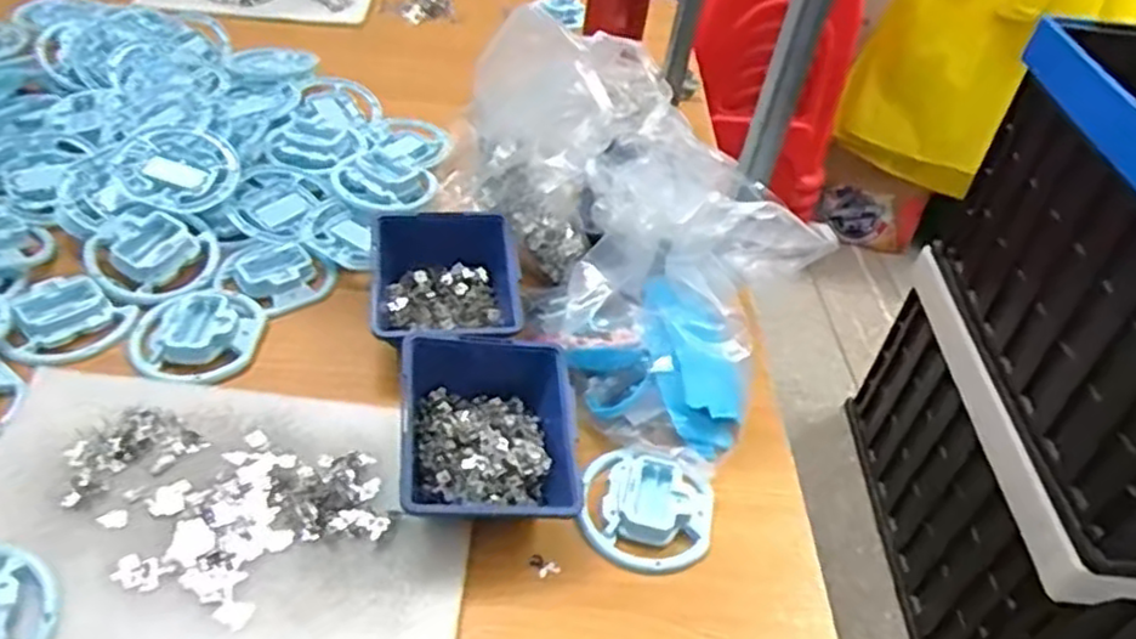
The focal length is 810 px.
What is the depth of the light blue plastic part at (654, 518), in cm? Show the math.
Endpoints: (577, 516), (712, 515)
Actual size ≈ 9.7 cm
Size in pixels = sqrt((712 - 577)^2 + (516 - 515)^2) = 135 px
Depth = focal length * actual size / size in pixels = 810 * 9.7 / 135 = 58.2 cm
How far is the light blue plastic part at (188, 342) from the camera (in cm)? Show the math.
Endpoints: (128, 336), (263, 336)
Actual size ≈ 11.0 cm
Size in pixels = 263 - 128 = 135 px
Depth = focal length * actual size / size in pixels = 810 * 11.0 / 135 = 66.0 cm
